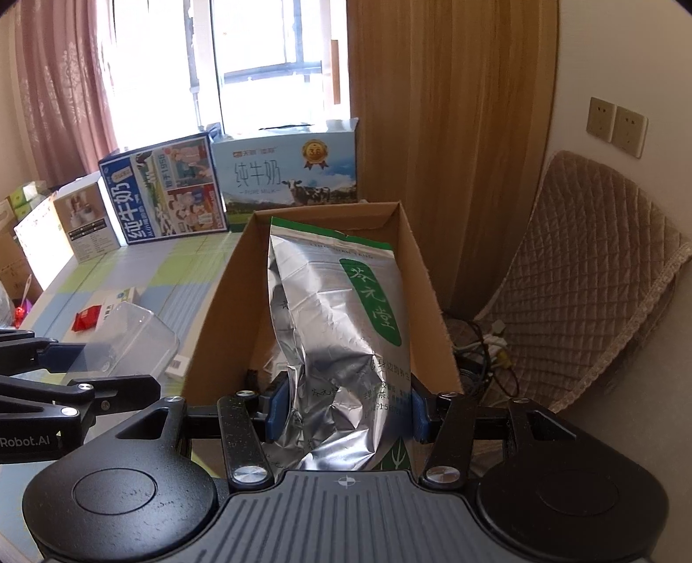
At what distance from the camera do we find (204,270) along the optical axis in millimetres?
570

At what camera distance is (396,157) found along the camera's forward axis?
70.3cm

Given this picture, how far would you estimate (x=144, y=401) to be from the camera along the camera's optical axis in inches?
5.24

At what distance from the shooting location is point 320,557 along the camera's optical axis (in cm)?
3.6

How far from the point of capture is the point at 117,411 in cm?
11.4

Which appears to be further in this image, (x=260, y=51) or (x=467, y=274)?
(x=260, y=51)

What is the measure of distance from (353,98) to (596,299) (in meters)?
0.623

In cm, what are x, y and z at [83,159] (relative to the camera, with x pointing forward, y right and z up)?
(123.9, -137.9, 67.0)

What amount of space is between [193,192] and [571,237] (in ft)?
2.576

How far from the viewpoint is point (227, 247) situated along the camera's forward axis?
62.7cm

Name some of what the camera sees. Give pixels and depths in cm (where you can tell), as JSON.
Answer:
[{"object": "green label", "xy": [373, 302], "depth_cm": 12.9}, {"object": "clear tray", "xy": [127, 339]}, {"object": "quilted chair", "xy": [589, 277], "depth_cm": 50.7}]

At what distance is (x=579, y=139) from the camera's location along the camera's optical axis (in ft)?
1.808

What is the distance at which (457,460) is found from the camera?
6.0 centimetres

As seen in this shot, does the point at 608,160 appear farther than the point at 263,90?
No

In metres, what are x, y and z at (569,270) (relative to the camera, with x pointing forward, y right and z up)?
(0.571, 0.462, 0.030)

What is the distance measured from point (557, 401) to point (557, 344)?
0.122 m

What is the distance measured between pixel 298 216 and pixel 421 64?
17.44 inches
